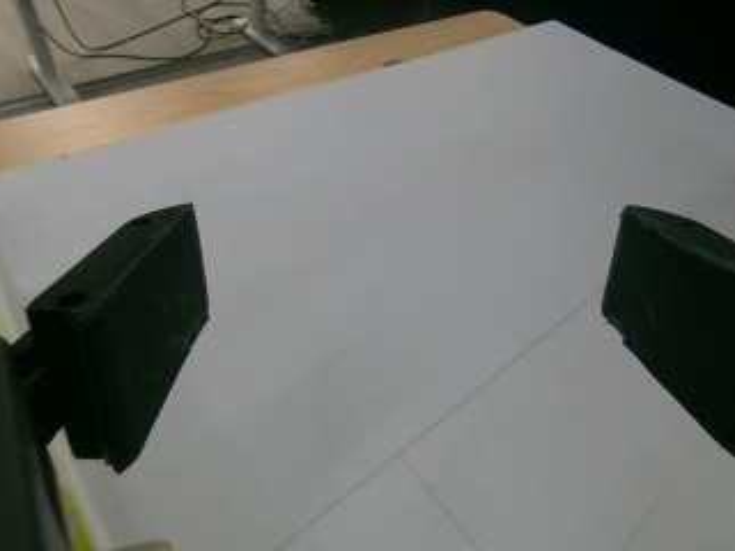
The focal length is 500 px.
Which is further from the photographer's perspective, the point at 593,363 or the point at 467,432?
the point at 593,363

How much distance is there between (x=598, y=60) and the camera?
583 mm

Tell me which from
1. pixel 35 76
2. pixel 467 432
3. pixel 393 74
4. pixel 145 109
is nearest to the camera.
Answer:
pixel 467 432

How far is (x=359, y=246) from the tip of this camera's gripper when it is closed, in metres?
0.214

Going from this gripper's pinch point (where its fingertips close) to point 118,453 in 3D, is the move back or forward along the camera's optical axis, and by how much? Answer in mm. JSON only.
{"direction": "back", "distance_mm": 35}

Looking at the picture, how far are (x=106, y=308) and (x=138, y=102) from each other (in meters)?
0.443

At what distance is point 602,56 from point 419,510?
58.6 centimetres

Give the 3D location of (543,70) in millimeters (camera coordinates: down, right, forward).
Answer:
(-225, 193, 541)

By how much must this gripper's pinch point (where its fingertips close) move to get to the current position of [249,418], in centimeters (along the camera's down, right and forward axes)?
(7.2, -6.2, 12.6)

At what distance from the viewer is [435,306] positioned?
295mm

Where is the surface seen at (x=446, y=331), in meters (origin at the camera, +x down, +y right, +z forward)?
(0.032, 0.045, 0.283)

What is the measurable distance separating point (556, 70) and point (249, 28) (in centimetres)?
181.8

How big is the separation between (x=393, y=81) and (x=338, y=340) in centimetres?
30.7

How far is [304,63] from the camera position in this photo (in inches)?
20.94

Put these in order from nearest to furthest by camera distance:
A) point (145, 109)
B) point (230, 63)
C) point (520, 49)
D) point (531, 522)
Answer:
point (531, 522) → point (145, 109) → point (520, 49) → point (230, 63)

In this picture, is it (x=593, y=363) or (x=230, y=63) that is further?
(x=230, y=63)

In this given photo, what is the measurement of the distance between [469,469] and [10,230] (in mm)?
295

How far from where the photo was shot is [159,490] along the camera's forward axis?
208 mm

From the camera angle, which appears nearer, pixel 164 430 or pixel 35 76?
pixel 164 430

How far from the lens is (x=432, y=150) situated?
0.404 meters

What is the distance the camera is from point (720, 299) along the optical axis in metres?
0.072

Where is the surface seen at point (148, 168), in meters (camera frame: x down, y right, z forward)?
(-0.075, -0.154, 0.352)

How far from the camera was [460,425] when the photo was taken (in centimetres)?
24.5

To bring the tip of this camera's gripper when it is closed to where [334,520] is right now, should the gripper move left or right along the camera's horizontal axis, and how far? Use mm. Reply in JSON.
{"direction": "left", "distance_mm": 20}

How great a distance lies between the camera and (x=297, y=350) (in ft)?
0.864

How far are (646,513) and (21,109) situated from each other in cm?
188.8

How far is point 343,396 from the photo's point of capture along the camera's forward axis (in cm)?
24.8
